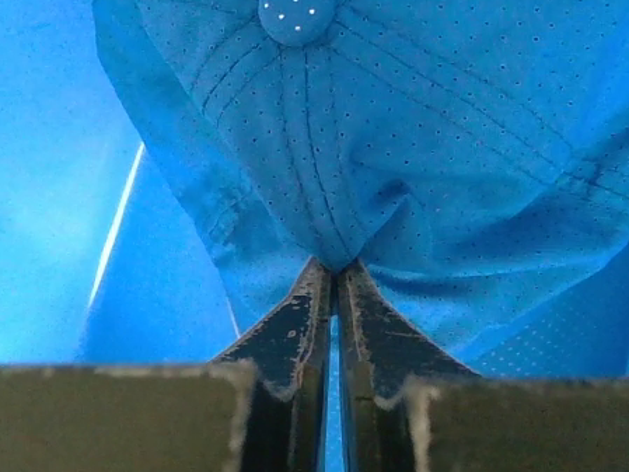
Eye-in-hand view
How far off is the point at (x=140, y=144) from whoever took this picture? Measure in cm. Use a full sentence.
The picture puts the point at (x=140, y=144) at a depth of 27 cm.
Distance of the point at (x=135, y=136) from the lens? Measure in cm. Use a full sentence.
In this image, the depth of the point at (x=135, y=136) is roughly 27 cm.
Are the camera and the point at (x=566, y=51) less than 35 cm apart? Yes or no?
yes
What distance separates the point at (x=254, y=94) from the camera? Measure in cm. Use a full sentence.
From the look of it, the point at (x=254, y=94) is 16 cm from the camera.
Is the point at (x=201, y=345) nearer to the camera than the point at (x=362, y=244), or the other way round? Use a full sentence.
In the depth comparison of the point at (x=362, y=244) and the point at (x=201, y=345), the closer one is the point at (x=362, y=244).
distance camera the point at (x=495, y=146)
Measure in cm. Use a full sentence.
Looking through the camera, the point at (x=495, y=146) is about 16 cm away.
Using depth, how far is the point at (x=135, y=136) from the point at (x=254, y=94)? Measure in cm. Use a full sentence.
distance from the point at (x=135, y=136) to the point at (x=254, y=94) is roughly 13 cm
